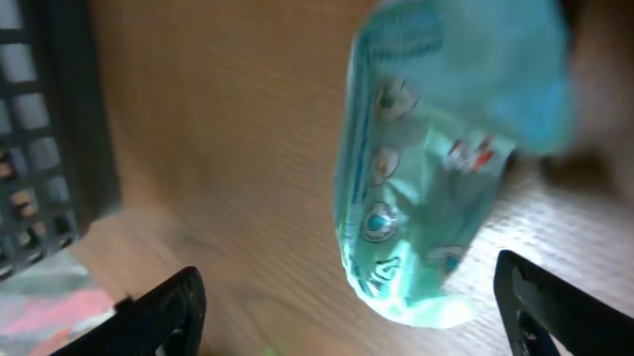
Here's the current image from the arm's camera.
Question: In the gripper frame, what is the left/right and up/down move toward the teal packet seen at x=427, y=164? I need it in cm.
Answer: Right: 2.4 centimetres, up: 3.2 centimetres

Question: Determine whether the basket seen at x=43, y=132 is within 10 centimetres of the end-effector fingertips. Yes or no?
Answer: No

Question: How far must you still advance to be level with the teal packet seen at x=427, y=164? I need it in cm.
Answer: Roughly 1.2 centimetres

